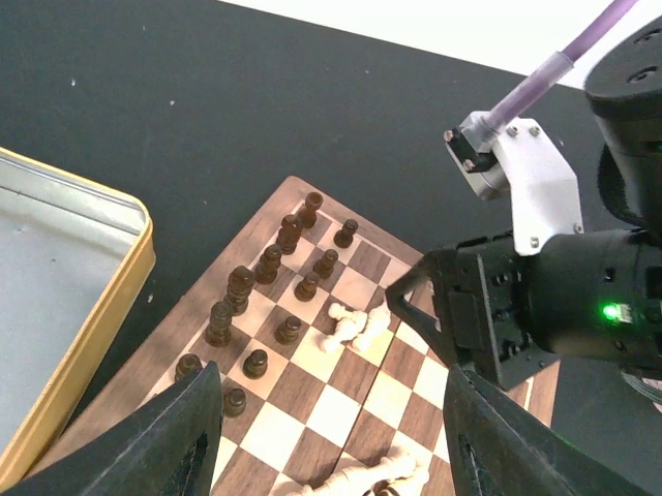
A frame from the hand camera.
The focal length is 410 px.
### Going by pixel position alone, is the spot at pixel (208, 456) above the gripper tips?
No

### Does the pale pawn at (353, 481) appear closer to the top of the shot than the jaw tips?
No

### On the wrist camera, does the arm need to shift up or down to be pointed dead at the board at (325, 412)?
Down

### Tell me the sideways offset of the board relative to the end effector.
7 mm to the left

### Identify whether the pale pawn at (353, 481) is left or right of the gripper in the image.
Right

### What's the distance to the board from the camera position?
267 mm

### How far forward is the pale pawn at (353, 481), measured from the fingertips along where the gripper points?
84 mm

